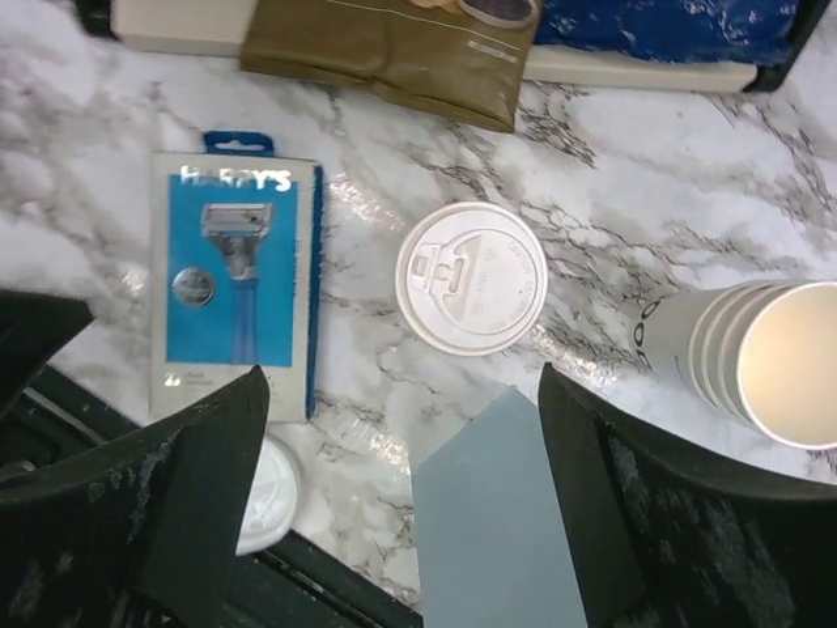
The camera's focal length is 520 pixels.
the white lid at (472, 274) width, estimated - 9 centimeters.
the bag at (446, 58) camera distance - 33 centimeters.
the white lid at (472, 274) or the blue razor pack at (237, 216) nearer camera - The white lid.
